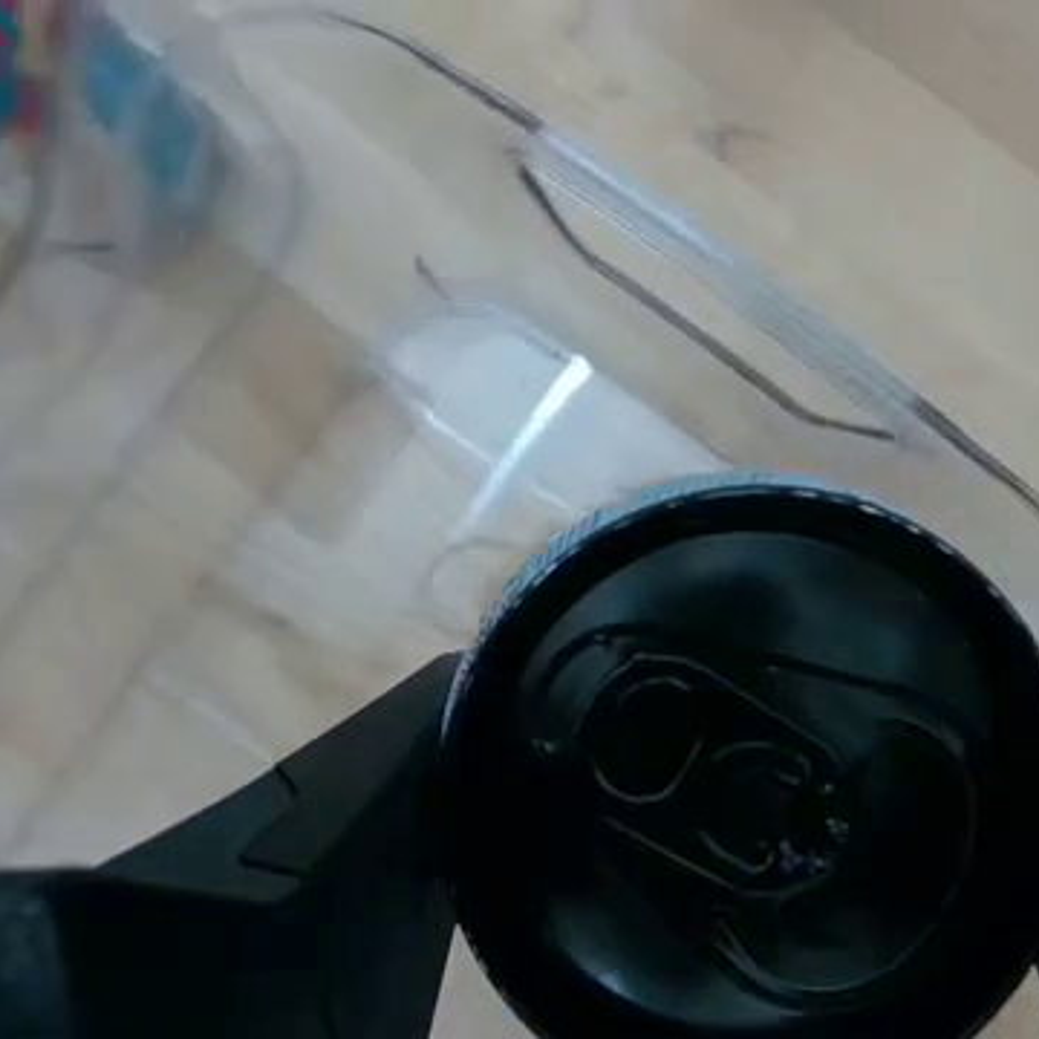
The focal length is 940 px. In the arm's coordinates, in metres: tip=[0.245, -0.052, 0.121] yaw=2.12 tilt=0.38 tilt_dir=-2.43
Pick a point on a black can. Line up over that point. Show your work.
Black can: at (748, 757)
Spot straight below the gripper: (734, 682)
Gap right in the image ≈ 0.000 m
Gap up in the image ≈ -0.001 m
Image right, in the arm's axes = (cos(yaw), sin(yaw)) = (cos(2.12), sin(2.12)) = (-0.522, 0.853)
Image up, in the arm's axes = (-sin(yaw), cos(yaw)) = (-0.853, -0.522)
Move = gap right × image right + gap up × image up = 0.000 × (-0.522, 0.853) + (-0.001) × (-0.853, -0.522) = (0.001, 0.001) m
Target = tip + move = (0.245, -0.052) + (0.001, 0.001) = (0.246, -0.051) m
Distance to move = √(0.001² + 0.001²) = 0.001 m
Already lined up (within 0.02 m)? 0.001 < 0.02, so yes
